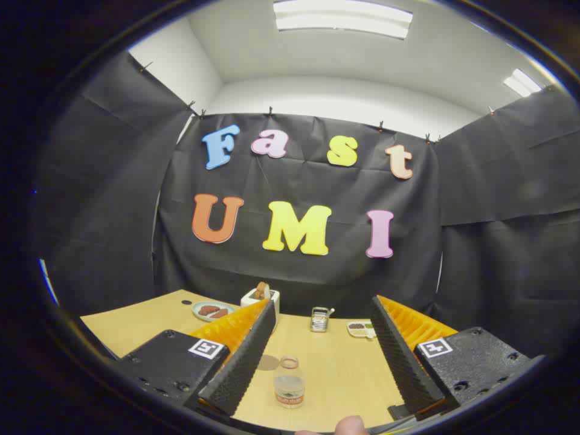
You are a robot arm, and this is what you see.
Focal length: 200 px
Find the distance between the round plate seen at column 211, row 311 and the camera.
About 78.6 cm.

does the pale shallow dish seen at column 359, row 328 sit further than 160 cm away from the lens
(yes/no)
No.

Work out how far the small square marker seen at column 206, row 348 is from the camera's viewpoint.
About 6.5 cm.

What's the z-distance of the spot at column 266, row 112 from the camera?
About 147.6 cm.

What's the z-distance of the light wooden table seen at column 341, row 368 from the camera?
About 42.4 cm.

